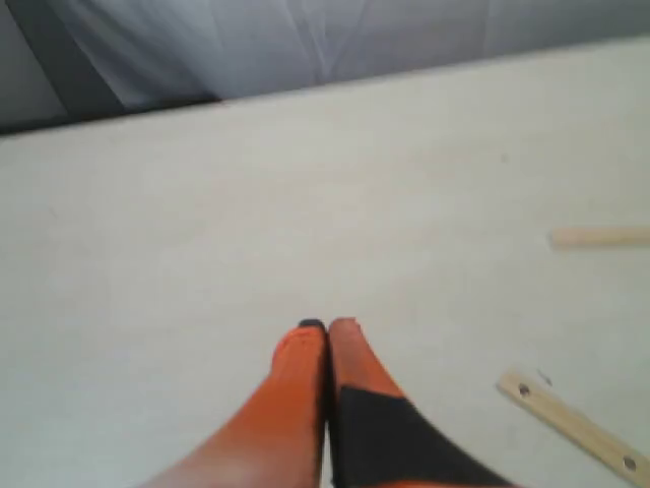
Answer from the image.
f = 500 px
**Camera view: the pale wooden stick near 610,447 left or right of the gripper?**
right

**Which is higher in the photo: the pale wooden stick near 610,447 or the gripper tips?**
the gripper tips

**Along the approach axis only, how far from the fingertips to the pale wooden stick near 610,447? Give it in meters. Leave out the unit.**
0.165

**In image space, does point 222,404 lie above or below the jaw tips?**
below

